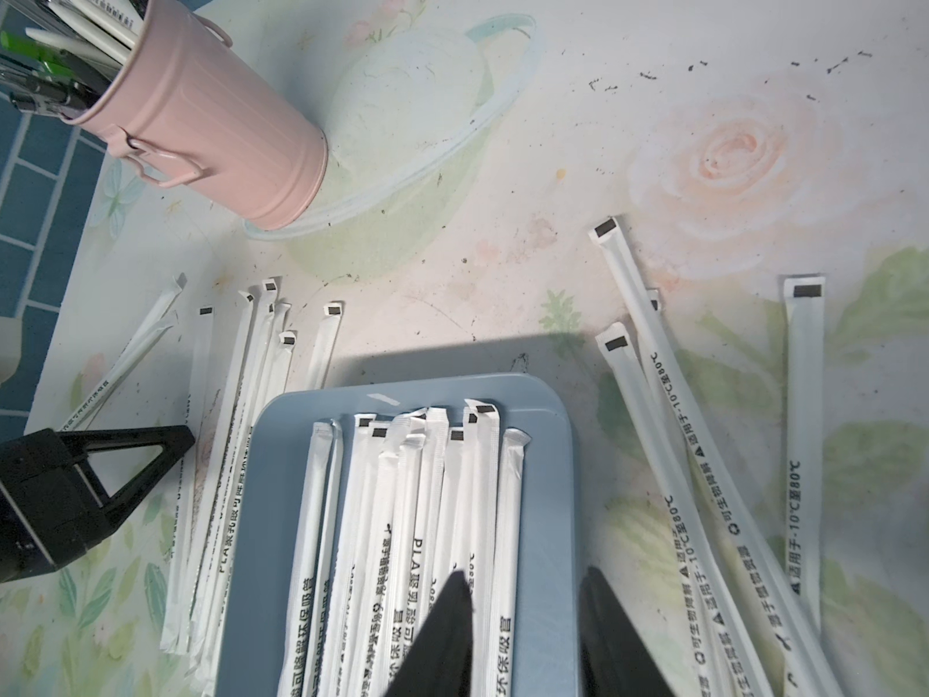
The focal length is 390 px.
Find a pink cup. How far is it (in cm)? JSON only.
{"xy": [190, 114], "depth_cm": 23.7}
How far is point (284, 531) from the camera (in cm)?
23.5
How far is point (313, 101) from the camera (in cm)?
34.1
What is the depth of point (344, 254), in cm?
28.7
